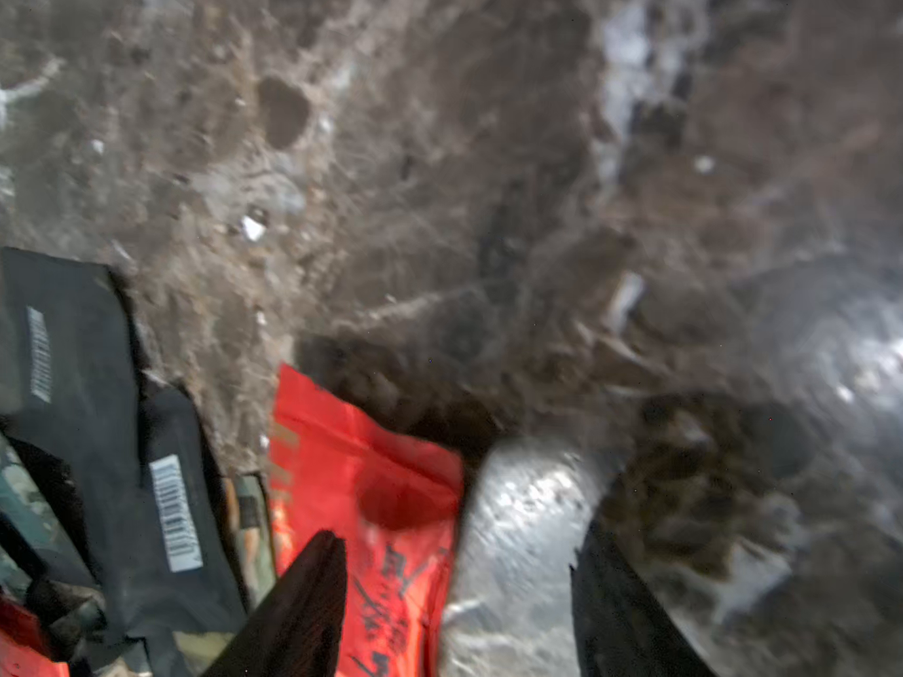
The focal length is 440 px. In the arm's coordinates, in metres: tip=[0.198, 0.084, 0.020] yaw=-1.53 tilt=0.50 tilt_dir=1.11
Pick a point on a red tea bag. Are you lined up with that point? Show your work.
Red tea bag: at (368, 490)
Going straight down, the gripper lands at: (478, 507)
Offset right in the picture ≈ -0.023 m
Offset up in the picture ≈ 0.005 m
Picture right, in the arm's axes = (cos(yaw), sin(yaw)) = (cos(-1.53), sin(-1.53)) = (0.041, -0.999)
Picture up, in the arm's axes = (-sin(yaw), cos(yaw)) = (0.999, 0.041)
Move = offset right × picture right + offset up × picture up = -0.023 × (0.041, -0.999) + 0.005 × (0.999, 0.041) = (0.004, 0.023) m
Goal = tip + move = (0.198, 0.084) + (0.004, 0.023) = (0.202, 0.107) m
Distance to move = √(0.004² + 0.023²) = 0.023 m
Lined up (within 0.02 m)? 0.023 ≥ 0.02, so no
